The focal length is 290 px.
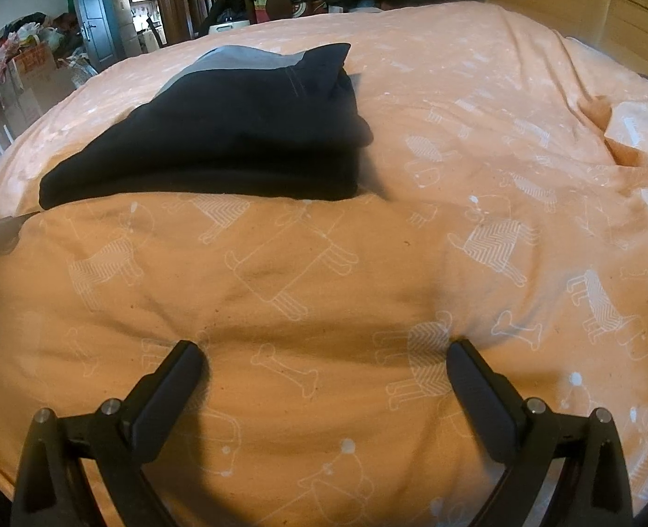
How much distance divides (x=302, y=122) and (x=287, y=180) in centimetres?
4.7

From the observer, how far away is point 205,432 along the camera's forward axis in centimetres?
9.2

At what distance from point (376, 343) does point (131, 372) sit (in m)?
0.11

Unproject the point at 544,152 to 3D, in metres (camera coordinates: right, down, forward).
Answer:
(0.211, -0.107, 0.200)

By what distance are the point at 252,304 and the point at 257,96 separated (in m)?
0.18

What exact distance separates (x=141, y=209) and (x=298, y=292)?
119 mm

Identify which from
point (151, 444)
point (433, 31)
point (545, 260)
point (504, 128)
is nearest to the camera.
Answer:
point (151, 444)

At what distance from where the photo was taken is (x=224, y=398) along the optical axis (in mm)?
101

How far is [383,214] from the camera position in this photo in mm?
151

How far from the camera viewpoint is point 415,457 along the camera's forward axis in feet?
0.29

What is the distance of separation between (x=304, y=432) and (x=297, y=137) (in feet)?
0.50

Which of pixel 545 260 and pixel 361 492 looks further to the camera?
pixel 545 260

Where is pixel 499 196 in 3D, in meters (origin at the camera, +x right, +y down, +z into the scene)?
(0.117, -0.045, 0.162)

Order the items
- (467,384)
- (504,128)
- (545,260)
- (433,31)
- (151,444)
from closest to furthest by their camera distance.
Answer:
(151,444)
(467,384)
(545,260)
(504,128)
(433,31)

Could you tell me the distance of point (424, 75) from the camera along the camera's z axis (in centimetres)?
30.7

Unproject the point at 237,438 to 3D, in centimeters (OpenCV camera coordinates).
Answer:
(-3.3, 6.7, 9.2)

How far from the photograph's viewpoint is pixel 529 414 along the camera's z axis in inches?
2.37

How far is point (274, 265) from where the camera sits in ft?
0.43

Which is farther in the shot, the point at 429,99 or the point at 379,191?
the point at 429,99

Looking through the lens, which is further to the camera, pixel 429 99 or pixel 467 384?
pixel 429 99

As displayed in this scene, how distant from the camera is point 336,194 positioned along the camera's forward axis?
0.16m

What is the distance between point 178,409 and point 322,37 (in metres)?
0.68

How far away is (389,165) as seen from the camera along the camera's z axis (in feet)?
0.60
